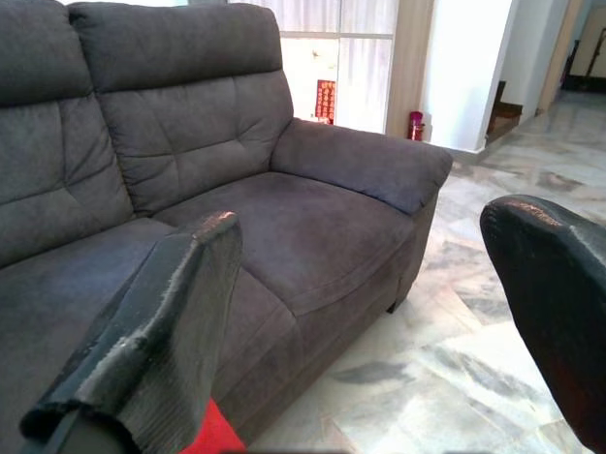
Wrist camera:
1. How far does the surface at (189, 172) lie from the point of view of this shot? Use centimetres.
About 105.8 centimetres.
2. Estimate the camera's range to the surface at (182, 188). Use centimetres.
Approximately 104.4 centimetres.
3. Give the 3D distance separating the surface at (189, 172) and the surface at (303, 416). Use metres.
That's roughly 0.697 metres.
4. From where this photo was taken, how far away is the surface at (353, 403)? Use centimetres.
Roughly 99.5 centimetres.
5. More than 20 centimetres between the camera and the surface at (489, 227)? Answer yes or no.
no
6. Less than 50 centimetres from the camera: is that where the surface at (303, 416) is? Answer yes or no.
no
